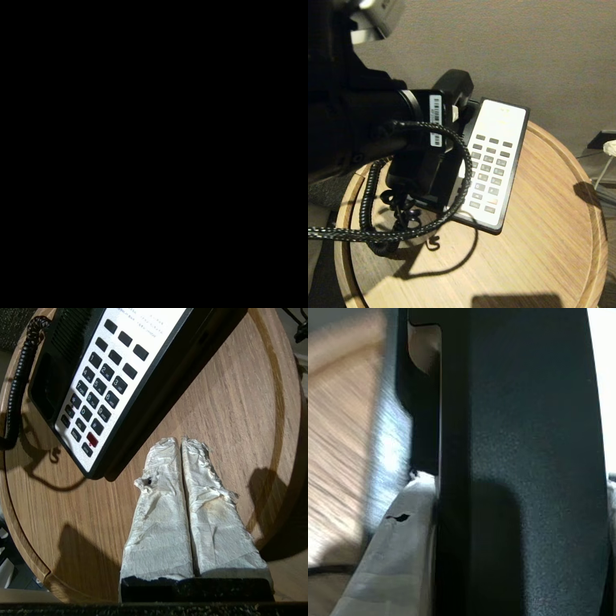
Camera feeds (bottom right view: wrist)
(1) How far into the scene is the surface at (545, 479), counting from the camera?
(a) 10.1 cm
(b) 5.3 cm
Solution: (a)
(2) What's the camera's distance to the phone handset at (517, 466)?
(a) 10.2 cm
(b) 45.2 cm
(c) 21.5 cm
(d) 4.9 cm
Solution: (a)
(3) How far is the surface at (598, 590) from where the picture was taken?
(a) 39.5 cm
(b) 19.2 cm
(c) 9.4 cm
(d) 4.6 cm
Solution: (c)
(4) Please tell me the depth of the surface at (496, 444) as seen from the camera.
(a) 10.3 cm
(b) 19.7 cm
(c) 37.7 cm
(d) 5.4 cm
Solution: (a)
